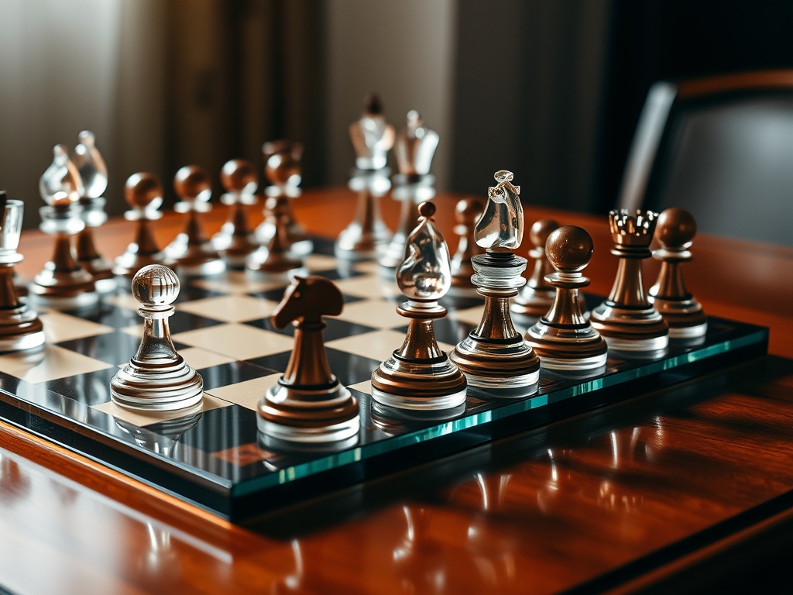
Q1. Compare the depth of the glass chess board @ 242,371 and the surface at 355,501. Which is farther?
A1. glass chess board @ 242,371

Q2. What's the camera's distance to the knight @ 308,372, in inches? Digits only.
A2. 25.4

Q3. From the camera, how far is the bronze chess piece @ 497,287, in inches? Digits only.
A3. 28.0

